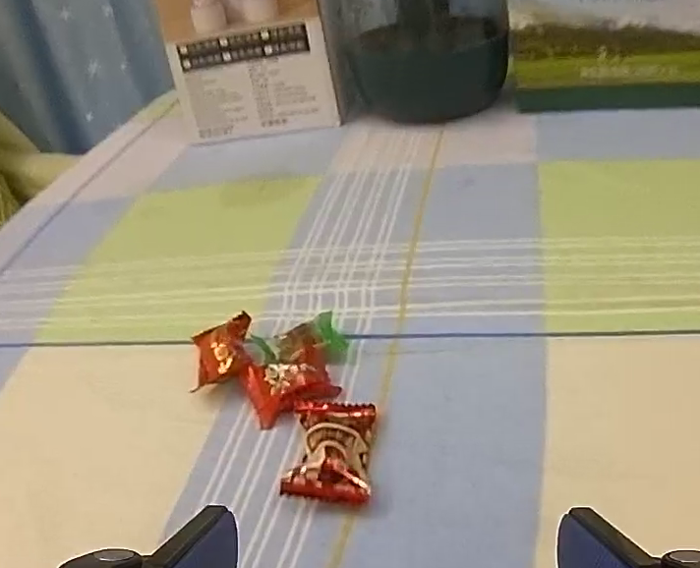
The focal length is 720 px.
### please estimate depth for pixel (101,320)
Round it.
about 0.42 meters

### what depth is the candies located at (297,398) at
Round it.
about 0.32 meters

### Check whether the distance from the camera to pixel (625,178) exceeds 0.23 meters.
yes

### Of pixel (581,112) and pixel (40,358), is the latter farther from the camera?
no

